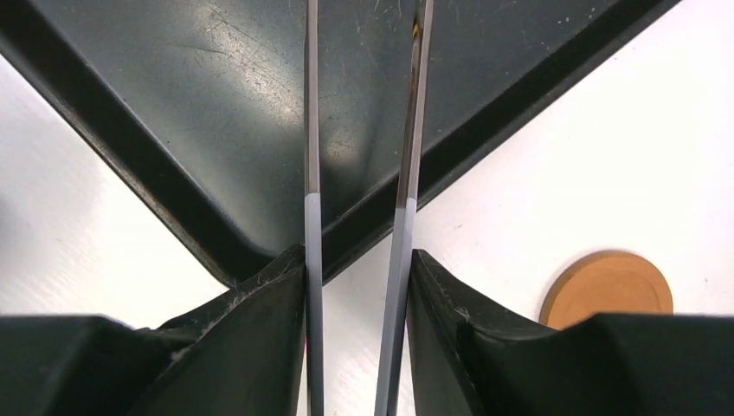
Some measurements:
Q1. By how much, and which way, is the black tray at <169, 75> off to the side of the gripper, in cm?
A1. left 8.8

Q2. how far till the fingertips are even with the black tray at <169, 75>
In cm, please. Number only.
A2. 7.5

